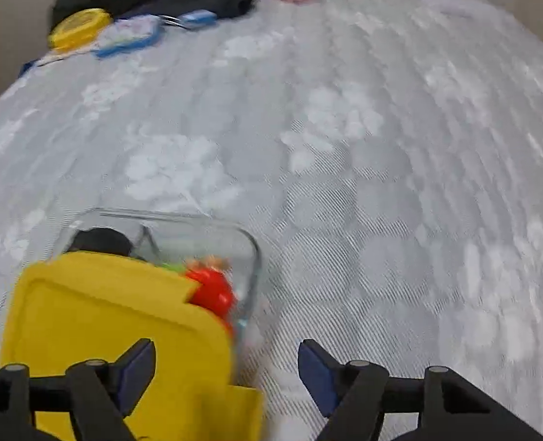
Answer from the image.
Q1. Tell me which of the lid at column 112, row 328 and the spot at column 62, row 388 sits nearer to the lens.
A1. the spot at column 62, row 388

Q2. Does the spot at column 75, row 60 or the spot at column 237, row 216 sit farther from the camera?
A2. the spot at column 75, row 60

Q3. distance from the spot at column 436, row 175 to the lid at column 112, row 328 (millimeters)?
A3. 356 mm

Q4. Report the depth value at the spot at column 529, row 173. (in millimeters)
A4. 376 mm

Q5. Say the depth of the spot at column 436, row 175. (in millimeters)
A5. 379 mm

